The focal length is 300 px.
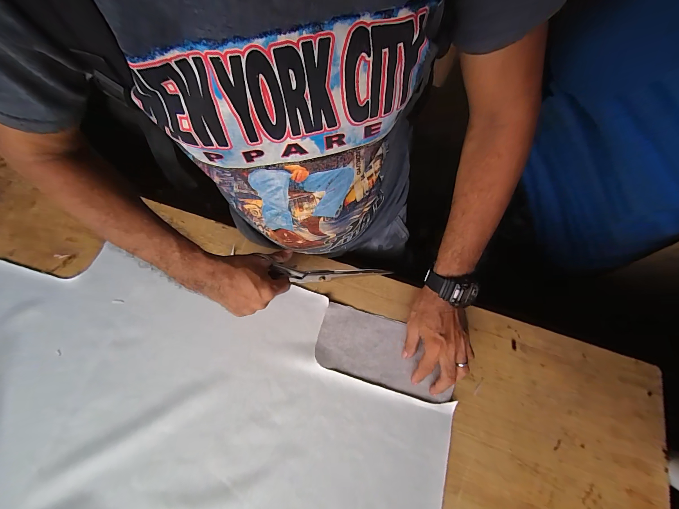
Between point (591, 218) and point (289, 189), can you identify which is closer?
point (289, 189)

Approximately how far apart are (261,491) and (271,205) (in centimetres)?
39.7

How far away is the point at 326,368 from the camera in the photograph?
47.9 cm

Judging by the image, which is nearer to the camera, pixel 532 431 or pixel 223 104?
pixel 223 104

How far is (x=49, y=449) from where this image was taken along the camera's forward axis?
17.13 inches

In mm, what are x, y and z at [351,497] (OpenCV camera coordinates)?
(17, 345, 420)

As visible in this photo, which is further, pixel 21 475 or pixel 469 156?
pixel 21 475

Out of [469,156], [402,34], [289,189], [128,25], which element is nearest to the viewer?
[128,25]

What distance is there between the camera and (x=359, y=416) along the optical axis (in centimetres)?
45.8

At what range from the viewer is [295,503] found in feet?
1.35

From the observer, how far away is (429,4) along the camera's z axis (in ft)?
0.70

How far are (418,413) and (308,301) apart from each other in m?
0.25

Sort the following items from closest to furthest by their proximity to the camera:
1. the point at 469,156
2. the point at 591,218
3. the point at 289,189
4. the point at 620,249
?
the point at 289,189 < the point at 469,156 < the point at 620,249 < the point at 591,218

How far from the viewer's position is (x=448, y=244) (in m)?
0.41

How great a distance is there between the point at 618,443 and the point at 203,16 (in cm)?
70.9

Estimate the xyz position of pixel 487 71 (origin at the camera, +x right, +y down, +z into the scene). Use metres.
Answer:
(0.149, -0.183, 0.297)

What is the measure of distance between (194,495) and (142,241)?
14.10 inches

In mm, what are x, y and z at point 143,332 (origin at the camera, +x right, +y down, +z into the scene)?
(-337, 134, 510)

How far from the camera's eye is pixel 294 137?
269 millimetres

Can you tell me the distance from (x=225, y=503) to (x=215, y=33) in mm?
541

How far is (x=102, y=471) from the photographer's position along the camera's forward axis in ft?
1.39

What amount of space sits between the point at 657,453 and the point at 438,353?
375 mm

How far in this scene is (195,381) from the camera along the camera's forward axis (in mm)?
475
